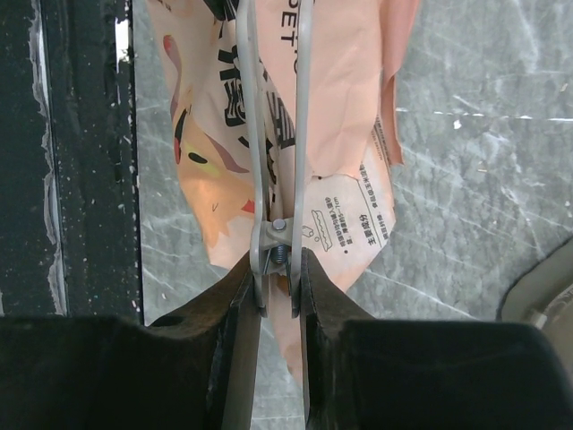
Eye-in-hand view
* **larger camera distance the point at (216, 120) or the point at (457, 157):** the point at (457, 157)
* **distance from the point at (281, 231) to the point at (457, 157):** 223 mm
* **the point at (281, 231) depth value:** 121 mm
